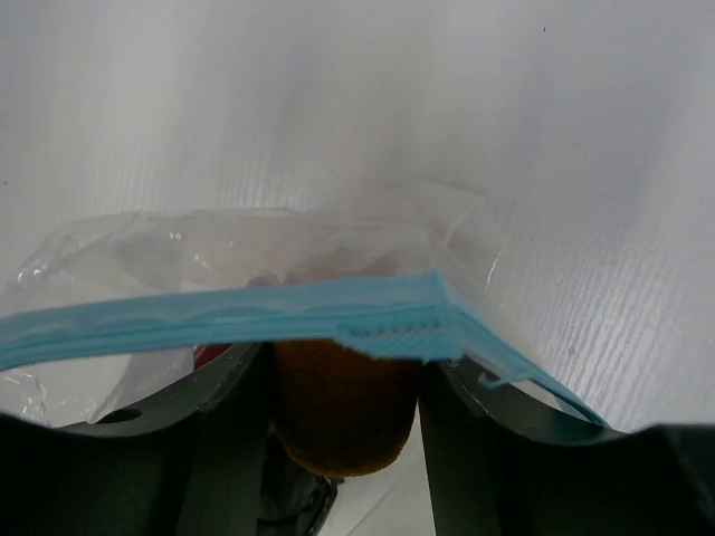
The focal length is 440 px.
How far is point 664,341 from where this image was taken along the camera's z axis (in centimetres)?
16.4

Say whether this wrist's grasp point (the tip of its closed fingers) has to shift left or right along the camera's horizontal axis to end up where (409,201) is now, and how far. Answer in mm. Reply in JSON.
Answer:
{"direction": "right", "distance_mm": 25}

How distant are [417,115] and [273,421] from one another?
129mm

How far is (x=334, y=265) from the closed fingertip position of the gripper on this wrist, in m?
0.049

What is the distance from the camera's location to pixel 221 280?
0.208 meters

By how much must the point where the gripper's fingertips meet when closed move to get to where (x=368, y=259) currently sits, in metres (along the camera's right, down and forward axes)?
(0.008, -0.025, 0.039)

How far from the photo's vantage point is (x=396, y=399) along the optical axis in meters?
0.117

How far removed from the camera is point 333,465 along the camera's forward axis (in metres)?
0.118

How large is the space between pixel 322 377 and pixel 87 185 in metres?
0.184

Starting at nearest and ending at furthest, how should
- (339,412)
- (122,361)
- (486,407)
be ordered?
(486,407)
(339,412)
(122,361)

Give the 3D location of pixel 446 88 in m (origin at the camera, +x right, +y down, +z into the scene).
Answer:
(0.036, -0.073, 0.174)

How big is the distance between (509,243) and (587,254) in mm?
29

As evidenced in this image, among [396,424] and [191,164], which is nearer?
[396,424]

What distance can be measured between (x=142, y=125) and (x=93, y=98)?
0.106 feet

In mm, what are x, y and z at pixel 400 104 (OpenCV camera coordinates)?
(18, -69, 180)

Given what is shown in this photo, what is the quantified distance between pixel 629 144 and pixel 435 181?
0.072 meters

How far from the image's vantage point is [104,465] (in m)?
0.046

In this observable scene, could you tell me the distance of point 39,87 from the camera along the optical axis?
0.735 ft

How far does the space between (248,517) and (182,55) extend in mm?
196

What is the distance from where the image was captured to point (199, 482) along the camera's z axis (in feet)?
0.218

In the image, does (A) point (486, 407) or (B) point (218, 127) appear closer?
(A) point (486, 407)

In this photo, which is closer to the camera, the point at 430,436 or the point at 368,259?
the point at 430,436

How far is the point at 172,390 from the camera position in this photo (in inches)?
3.45

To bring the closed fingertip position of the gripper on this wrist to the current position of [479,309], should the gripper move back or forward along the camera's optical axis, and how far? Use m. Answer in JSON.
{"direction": "forward", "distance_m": 0.029}

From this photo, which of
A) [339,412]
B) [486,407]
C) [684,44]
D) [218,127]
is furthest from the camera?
[218,127]

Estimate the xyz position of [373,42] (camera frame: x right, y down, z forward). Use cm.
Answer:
(0.7, -9.5, 18.0)

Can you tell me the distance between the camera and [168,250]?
0.699ft
